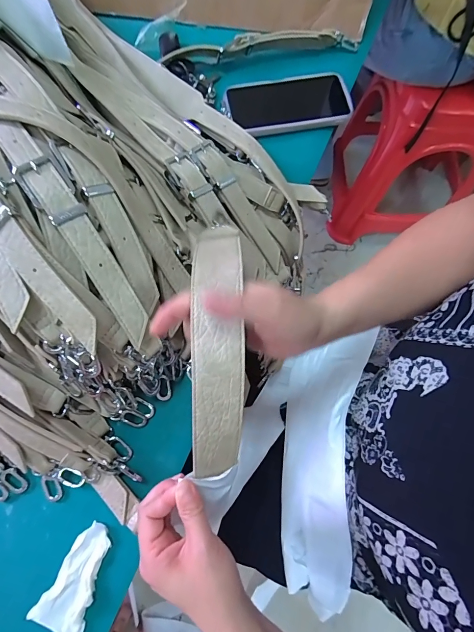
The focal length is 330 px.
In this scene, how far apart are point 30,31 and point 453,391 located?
1.795ft

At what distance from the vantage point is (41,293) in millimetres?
238

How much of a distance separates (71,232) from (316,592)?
0.53 metres

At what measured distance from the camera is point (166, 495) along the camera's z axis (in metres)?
0.26

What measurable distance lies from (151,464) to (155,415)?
0.05 m

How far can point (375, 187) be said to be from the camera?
111.0cm

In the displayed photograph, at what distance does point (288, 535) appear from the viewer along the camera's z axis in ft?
1.35

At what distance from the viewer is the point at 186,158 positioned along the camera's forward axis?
1.226ft

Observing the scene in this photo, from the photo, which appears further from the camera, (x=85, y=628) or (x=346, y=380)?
(x=346, y=380)

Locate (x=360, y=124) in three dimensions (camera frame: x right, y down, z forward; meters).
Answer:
(0.461, -0.716, 1.376)

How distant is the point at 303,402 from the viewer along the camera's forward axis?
46.2 cm

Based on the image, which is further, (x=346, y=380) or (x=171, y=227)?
(x=346, y=380)

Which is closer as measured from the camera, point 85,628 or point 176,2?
point 85,628

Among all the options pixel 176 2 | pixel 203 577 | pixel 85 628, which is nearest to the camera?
pixel 203 577

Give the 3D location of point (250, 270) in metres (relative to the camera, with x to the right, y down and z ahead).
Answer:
(0.013, -0.047, 0.380)

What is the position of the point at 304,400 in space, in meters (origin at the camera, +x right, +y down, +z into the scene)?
(0.093, 0.124, 0.463)

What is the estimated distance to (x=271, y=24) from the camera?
0.57m

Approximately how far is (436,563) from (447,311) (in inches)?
6.71

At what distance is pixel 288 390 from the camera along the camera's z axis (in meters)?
0.48

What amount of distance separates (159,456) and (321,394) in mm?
234

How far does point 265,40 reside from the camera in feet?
1.68

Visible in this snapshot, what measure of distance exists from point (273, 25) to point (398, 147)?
1.902 feet

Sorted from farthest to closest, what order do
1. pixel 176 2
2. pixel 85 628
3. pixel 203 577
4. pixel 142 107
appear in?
1. pixel 176 2
2. pixel 142 107
3. pixel 85 628
4. pixel 203 577
